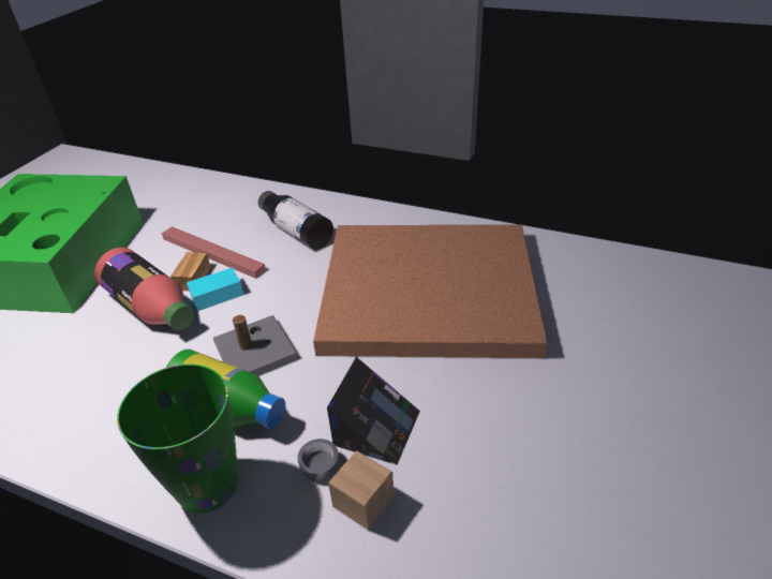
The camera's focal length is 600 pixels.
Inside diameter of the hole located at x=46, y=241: 3.1 centimeters
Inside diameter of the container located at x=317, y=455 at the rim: 2.9 centimeters
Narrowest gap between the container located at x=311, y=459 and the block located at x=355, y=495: 1.8 centimeters
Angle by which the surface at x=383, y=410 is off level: 41 degrees
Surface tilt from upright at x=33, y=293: 0 degrees
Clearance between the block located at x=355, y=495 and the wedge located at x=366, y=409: 2.1 centimeters
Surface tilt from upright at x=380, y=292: 90 degrees
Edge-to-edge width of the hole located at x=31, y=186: 5.4 centimeters
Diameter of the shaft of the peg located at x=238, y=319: 1.4 centimeters
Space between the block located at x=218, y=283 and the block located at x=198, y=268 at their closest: 0.6 centimeters
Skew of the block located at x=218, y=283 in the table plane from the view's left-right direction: 29 degrees
